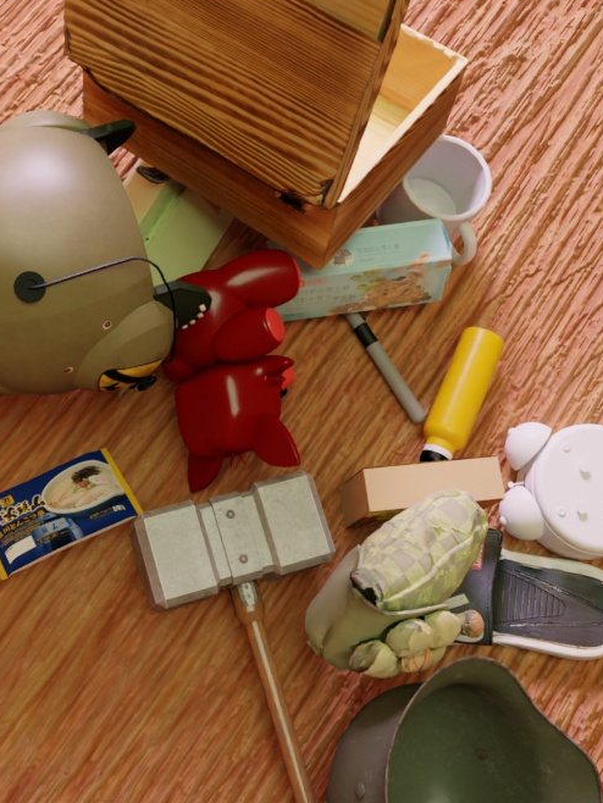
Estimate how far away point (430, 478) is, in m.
1.012
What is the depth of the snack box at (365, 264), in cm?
107.9
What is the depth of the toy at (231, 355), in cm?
100.9
